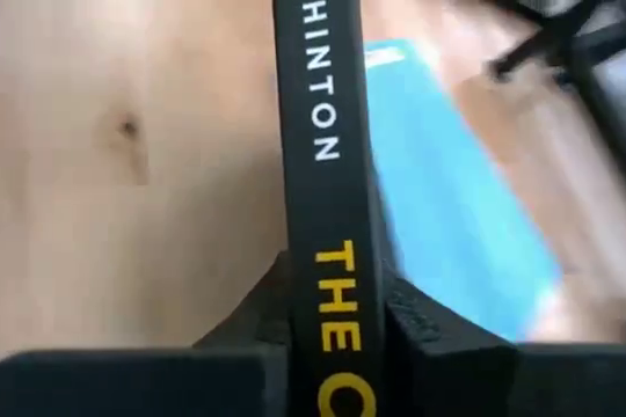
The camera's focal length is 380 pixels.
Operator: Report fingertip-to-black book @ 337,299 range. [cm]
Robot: Looks like 4.8 centimeters.
